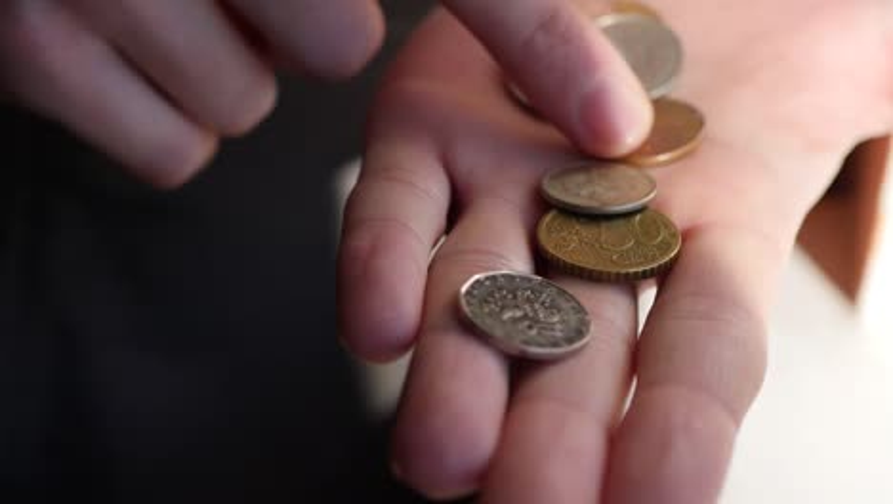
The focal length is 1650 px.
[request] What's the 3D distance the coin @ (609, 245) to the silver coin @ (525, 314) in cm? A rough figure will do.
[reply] about 3 centimetres
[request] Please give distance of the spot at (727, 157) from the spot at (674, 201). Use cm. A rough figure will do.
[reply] about 2 centimetres
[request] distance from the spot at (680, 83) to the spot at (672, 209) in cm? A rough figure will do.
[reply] about 6 centimetres
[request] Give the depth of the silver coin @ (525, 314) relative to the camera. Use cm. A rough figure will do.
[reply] about 26 centimetres
